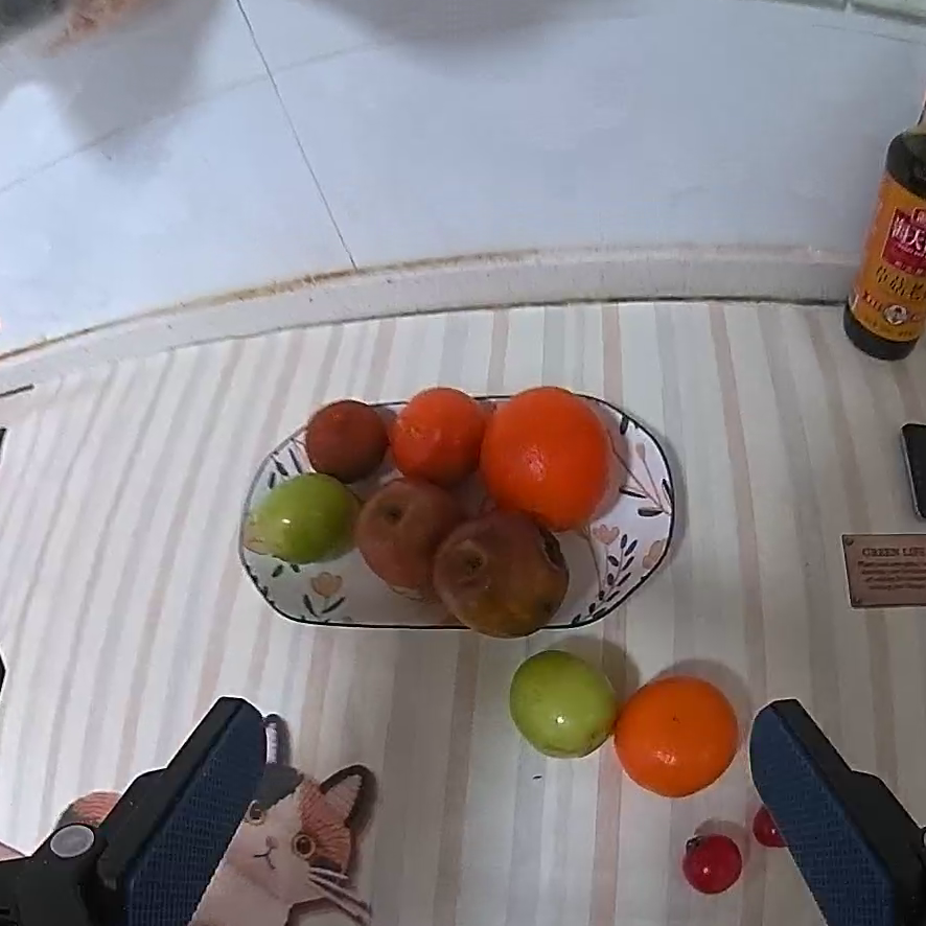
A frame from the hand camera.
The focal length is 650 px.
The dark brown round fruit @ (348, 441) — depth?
0.39 metres
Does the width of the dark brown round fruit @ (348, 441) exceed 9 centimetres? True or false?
false
